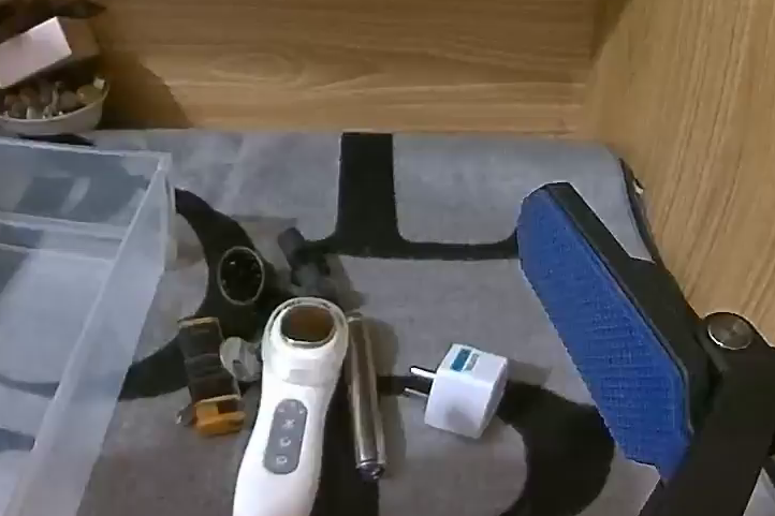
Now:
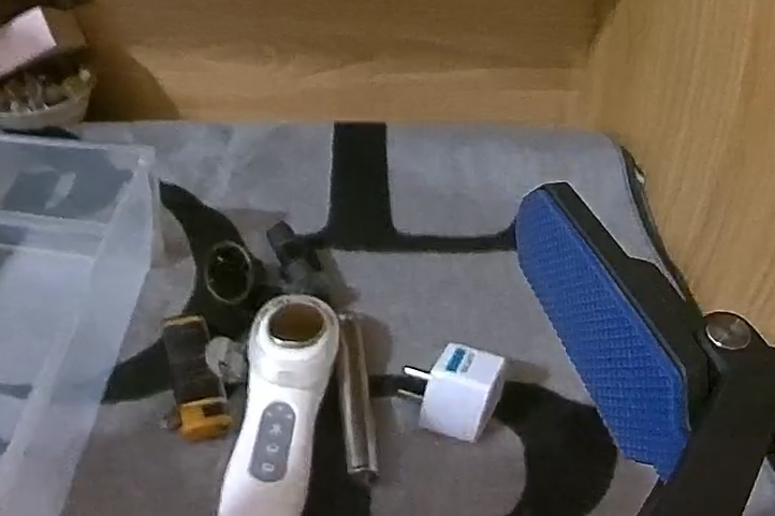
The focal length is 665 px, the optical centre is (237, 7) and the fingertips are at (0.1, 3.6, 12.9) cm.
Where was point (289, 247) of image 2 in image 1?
[299, 252]
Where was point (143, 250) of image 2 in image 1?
[158, 253]
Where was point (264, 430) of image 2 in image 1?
[277, 426]
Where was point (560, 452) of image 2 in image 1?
[561, 448]
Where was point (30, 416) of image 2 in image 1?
[55, 412]
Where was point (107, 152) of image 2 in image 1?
[121, 159]
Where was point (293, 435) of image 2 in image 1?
[305, 430]
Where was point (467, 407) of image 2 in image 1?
[471, 405]
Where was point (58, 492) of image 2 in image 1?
[77, 486]
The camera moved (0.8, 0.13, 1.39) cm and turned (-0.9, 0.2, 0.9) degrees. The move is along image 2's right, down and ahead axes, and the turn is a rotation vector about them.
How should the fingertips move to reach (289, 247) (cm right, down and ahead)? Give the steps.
Match in image 1: (299, 252)
Lens distortion: too large to triangulate
Depth by eye ≈ 36.2 cm
Right of the camera ≈ 3.0 cm
Down from the camera ≈ 13.7 cm
From the fingertips = (right, down, depth) - fingertips = (3.0, 13.7, 36.2) - (0.1, 3.6, 12.9) = (2.9, 10.1, 23.3) cm
Would the fingertips close on that exact spot? no
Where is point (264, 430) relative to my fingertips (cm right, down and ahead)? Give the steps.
Match in image 1: (277, 426)
Lens distortion: noticeable, but triangulation still works here
With the camera's turn undone = (277, 426) rotated by (0.9, -0.2, -0.9) degrees = (281, 411)
Disparity in y = 411 - 430 = -19 px
Pixels from centre = 411 - 7 = 404 px
Depth = (focal length × move down - pixels from centre × move ahead) / disparity = (665 × 0.13 - 404 × 1.39) / (-19) = (86.45 - 561.56) / (-19) = -475.11 / (-19) = 25.0 cm
Right of the camera ≈ 1.2 cm
Down from the camera ≈ 18.7 cm
From the fingertips = (right, down, depth) - fingertips = (1.2, 18.7, 25.0) - (0.1, 3.6, 12.9) = (1.1, 15.1, 12.1) cm
Would the fingertips close on that exact spot? no
